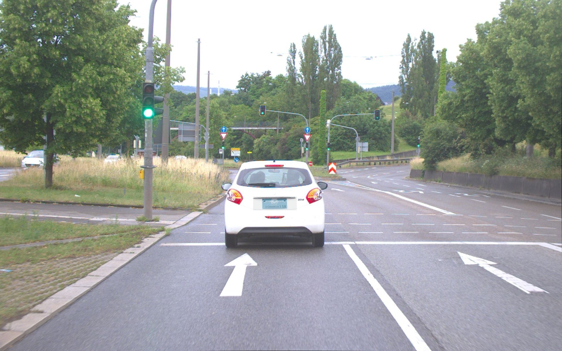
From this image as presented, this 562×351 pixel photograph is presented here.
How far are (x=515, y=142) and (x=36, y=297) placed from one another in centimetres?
5562

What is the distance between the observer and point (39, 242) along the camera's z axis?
15.7m

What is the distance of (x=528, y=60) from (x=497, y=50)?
401 inches

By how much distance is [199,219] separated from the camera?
23.4 metres

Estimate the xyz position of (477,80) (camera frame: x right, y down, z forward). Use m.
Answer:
(11.66, -5.36, 58.93)

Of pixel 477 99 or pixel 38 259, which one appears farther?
pixel 477 99

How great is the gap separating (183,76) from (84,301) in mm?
40560

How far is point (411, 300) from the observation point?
34.3 feet

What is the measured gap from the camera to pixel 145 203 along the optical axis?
27.0 m

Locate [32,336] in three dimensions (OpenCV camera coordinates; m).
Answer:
(-2.10, 1.40, 8.56)

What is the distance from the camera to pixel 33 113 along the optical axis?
102 ft

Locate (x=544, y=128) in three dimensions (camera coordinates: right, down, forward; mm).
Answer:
(13225, -2173, 50025)

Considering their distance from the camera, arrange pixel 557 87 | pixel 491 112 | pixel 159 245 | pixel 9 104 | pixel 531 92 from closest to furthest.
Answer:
pixel 159 245 < pixel 9 104 < pixel 557 87 < pixel 531 92 < pixel 491 112

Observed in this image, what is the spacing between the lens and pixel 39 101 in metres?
30.9

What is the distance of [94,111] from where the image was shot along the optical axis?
30250mm

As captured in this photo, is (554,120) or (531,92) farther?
(531,92)

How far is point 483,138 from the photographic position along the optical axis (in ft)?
214

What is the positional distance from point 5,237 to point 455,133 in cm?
6485

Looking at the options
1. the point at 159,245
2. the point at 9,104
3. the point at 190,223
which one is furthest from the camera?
the point at 9,104

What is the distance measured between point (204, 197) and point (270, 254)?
15.3 m

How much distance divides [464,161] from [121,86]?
44.0 metres

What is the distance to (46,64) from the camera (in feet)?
100

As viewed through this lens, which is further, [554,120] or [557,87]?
[554,120]
